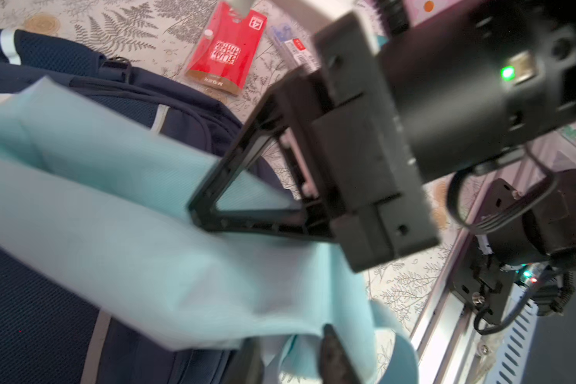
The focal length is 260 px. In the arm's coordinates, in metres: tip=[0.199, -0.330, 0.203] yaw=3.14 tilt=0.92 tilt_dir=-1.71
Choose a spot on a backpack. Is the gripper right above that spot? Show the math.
Backpack: pixel (11, 328)
Spot straight below the gripper: (288, 338)
Gap right in the image ~ -0.196 m
Gap up in the image ~ 0.003 m
Image right, in the arm's axes = (cos(yaw), sin(yaw)) = (cos(3.14), sin(3.14)) = (-1.000, 0.002)
Image up, in the arm's axes = (-sin(yaw), cos(yaw)) = (-0.002, -1.000)
Move = gap right * image right + gap up * image up = -0.196 * (-1.000, 0.002) + 0.003 * (-0.002, -1.000) = (0.196, -0.003) m
Goal = tip + move = (0.199, -0.330) + (0.196, -0.003) = (0.395, -0.333) m
Distance to move = sqrt(0.196**2 + (-0.003)**2) = 0.196 m
Lined up (within 0.02 m)? 0.196 >= 0.02, so no
